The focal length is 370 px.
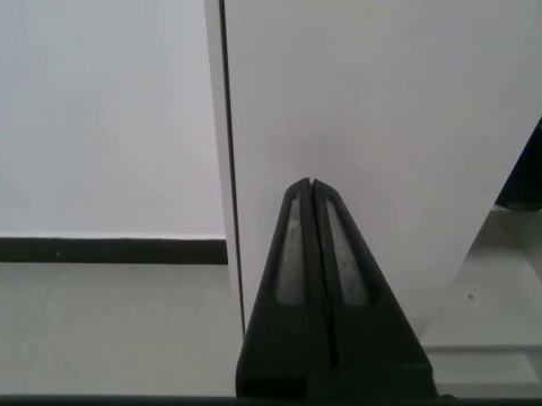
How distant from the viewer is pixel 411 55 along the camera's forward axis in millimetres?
249

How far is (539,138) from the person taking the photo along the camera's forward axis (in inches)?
19.57

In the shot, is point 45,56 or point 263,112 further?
point 45,56

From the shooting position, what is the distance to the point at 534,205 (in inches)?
16.67

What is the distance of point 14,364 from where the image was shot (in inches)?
25.87

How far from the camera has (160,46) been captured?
1.710ft

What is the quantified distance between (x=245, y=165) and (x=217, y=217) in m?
0.438

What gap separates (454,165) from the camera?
31.0cm

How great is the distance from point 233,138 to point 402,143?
0.435 ft

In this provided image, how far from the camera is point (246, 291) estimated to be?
0.407 metres

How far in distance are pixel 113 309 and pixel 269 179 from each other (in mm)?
562

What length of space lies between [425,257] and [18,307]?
751 millimetres

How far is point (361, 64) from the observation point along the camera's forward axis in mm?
251

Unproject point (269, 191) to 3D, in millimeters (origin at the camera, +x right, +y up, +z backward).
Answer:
(-1, 10, -319)

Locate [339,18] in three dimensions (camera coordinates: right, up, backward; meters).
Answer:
(0.042, 0.114, -0.231)

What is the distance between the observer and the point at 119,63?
1.765 feet

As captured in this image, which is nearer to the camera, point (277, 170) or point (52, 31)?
point (277, 170)

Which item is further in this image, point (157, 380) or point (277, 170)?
point (157, 380)

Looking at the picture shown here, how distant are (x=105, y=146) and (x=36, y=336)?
378mm

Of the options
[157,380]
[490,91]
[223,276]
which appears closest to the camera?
[490,91]

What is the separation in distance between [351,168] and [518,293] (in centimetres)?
47.3

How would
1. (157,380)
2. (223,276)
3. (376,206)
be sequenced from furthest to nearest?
(223,276)
(157,380)
(376,206)

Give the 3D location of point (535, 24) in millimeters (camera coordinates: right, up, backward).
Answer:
(171, 115, -238)
